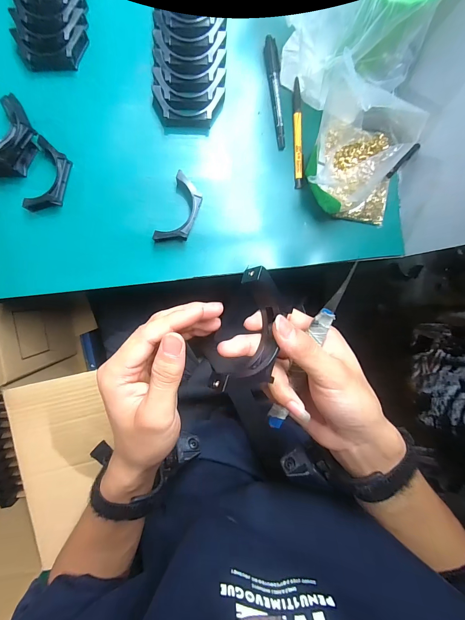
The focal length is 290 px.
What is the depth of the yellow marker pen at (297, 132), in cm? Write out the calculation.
Opposite edges: (296, 77), (299, 188)
Actual span parallel to the image plane ≈ 14.7 cm
Span in pixels = √((299 - 296)² + (188 - 77)²) = 111 px
Depth = focal length · actual span / span in pixels = 290 · 14.7 / 111 = 38.4 cm
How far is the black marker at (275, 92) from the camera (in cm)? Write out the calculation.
Opposite edges: (268, 35), (284, 148)
Actual span parallel to the image plane ≈ 15.0 cm
Span in pixels = √((284 - 268)² + (148 - 35)²) = 114 px
Depth = focal length · actual span / span in pixels = 290 · 15.0 / 114 = 38.2 cm
